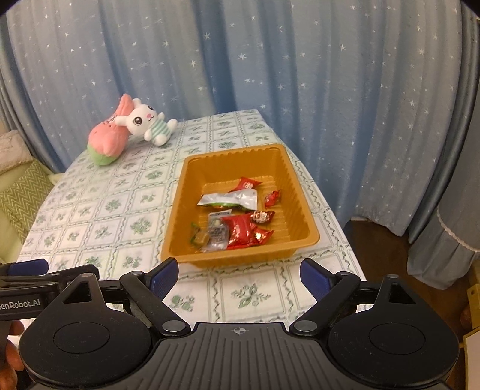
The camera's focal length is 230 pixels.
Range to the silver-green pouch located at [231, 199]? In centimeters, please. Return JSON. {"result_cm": 41.6}
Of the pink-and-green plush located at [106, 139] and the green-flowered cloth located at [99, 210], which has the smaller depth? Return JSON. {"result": "green-flowered cloth"}
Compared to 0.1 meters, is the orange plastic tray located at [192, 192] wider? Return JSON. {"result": true}
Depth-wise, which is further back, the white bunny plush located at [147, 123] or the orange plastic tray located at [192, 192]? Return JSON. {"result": "white bunny plush"}
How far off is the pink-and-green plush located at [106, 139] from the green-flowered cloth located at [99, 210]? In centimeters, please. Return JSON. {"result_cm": 23.8}
